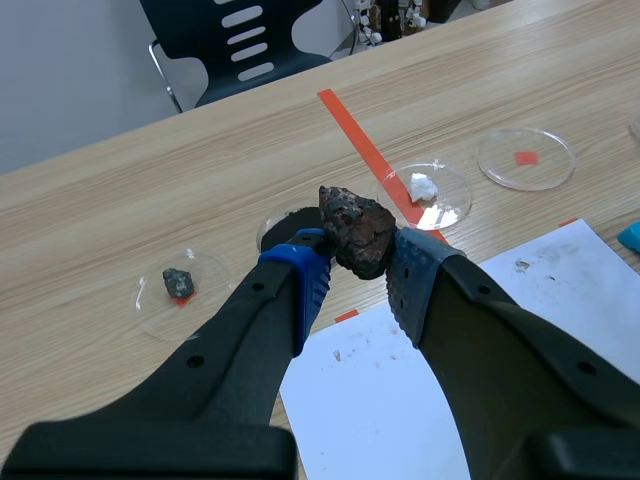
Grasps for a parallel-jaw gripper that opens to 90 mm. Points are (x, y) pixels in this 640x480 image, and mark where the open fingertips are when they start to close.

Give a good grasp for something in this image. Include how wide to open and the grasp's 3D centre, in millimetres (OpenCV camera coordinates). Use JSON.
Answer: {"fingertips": [[161, 304], [202, 273]], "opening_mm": 44, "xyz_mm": [-128, 37, 357]}

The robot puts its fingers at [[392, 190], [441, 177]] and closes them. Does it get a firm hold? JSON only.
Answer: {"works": true}

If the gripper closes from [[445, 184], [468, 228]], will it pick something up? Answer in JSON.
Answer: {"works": false, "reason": "misses"}

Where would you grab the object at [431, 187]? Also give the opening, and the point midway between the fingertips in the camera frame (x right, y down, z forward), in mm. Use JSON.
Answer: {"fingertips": [[399, 189], [447, 192]], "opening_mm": 47, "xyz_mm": [99, -56, 390]}

